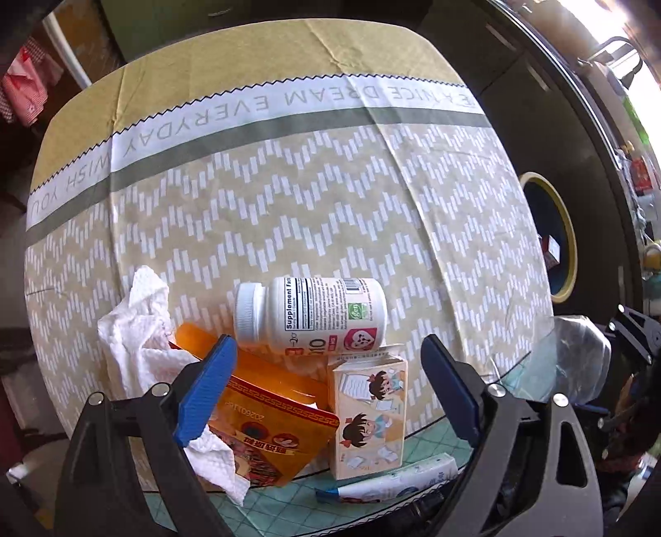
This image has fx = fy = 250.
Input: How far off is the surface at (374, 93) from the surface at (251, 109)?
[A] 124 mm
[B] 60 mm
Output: [A]
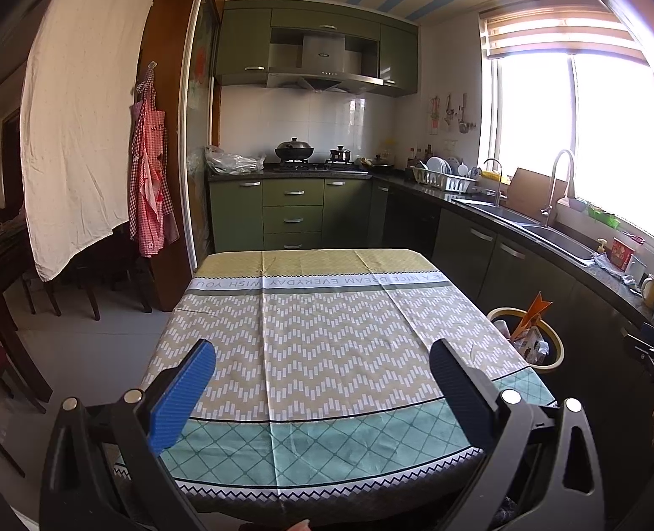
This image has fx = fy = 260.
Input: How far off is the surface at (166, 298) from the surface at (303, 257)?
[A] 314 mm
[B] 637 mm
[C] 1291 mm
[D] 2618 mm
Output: [C]
